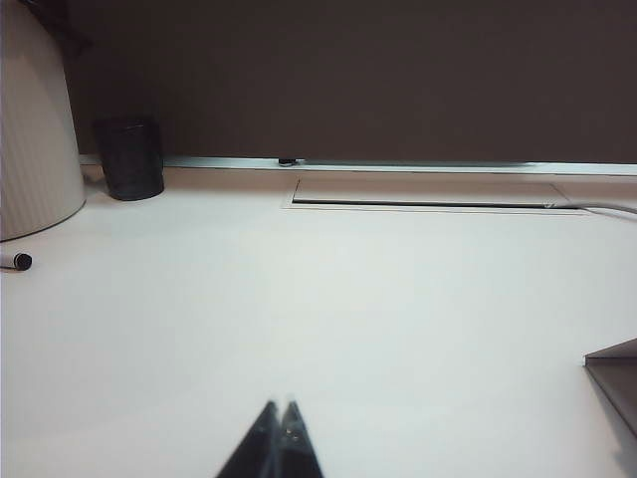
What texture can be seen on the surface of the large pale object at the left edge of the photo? It has fine vertical ridges running along its surface.
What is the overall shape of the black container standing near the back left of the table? It is roughly cylindrical, narrowing slightly towards the base.
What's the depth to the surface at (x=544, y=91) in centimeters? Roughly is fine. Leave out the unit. 62
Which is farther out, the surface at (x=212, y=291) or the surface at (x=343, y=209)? surface at (x=343, y=209)
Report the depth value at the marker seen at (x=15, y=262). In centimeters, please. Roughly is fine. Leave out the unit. 44
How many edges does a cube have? Twelve edges
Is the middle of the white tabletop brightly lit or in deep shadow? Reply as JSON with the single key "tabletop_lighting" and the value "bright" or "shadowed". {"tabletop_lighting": "bright"}
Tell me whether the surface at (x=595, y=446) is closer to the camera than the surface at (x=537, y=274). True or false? True
